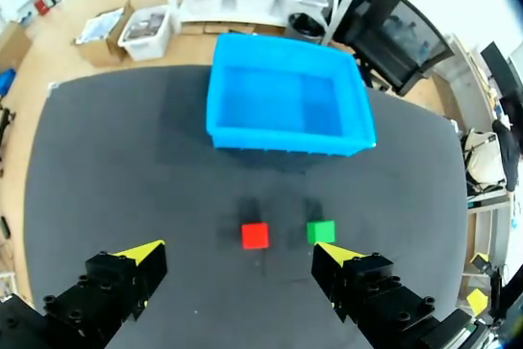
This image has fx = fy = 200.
**Question:** Looking at the gripper camera image, is the red cube at x=255, y=233 narrower than 2 cm? Reply YES or NO.
**Answer:** NO

**Question:** So if the green cube at x=321, y=232 were to go to where the blue plastic box at x=283, y=93 is, what's that move in the camera's left/right, up/down and forward/back?
**Answer:** Left: 3.7 cm / up: 21.0 cm / forward: 6.9 cm

**Question:** Which direction on screen, down or up, brings the blue plastic box at x=283, y=93 to the red cube at x=255, y=233?
**Answer:** Down

